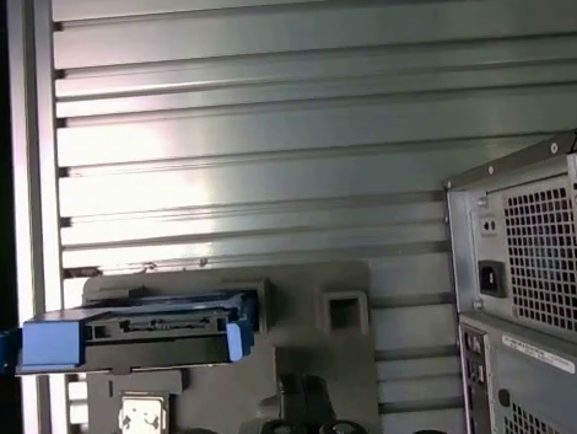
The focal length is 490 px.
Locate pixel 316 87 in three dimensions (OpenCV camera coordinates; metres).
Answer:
(0.022, -0.102, 0.385)

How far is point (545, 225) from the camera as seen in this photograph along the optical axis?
26.5 centimetres

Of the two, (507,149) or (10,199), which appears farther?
(10,199)

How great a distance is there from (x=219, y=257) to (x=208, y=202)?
0.144 ft

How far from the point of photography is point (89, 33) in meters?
0.382

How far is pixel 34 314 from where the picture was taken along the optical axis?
1.211 ft

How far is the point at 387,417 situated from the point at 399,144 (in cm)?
21.0

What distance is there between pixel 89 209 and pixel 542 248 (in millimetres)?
315

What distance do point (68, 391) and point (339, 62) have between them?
0.334 metres

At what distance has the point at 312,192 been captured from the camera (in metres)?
0.381

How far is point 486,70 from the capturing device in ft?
1.280

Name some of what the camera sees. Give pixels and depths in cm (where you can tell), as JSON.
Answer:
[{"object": "grey holder", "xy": [325, 335]}, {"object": "computer case", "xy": [546, 317], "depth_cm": 27.3}, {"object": "ribbed metal worktop", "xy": [307, 95], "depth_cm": 38.5}]

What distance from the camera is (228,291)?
0.344 m

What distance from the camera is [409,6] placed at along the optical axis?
0.391m

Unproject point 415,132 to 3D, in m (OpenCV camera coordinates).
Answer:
(0.100, -0.067, 0.386)

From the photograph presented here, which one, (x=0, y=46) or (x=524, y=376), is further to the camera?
(x=0, y=46)

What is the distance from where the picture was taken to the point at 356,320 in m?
0.350
